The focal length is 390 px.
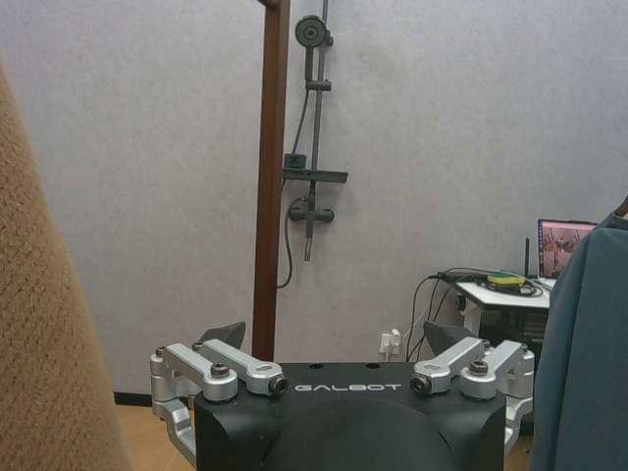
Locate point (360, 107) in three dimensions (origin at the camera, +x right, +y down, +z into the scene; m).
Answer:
(0.188, -0.570, 1.644)

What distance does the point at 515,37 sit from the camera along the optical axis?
5.237 feet

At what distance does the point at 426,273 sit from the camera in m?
1.72

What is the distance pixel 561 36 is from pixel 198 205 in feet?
5.55

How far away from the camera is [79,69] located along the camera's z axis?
65.07 inches

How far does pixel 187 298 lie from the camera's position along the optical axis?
5.768ft

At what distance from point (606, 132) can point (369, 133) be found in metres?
1.01

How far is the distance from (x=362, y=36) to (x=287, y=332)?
132.4 cm

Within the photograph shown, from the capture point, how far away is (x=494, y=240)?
1.70 m

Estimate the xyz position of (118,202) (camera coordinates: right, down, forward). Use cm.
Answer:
(-88.4, -17.2, 171.4)

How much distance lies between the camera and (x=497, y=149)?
1.65 meters

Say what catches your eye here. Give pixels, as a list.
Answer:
- tan coat (49, 325)

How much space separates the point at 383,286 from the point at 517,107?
0.95m

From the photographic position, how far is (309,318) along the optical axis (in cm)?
175.8

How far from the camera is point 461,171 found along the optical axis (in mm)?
1666
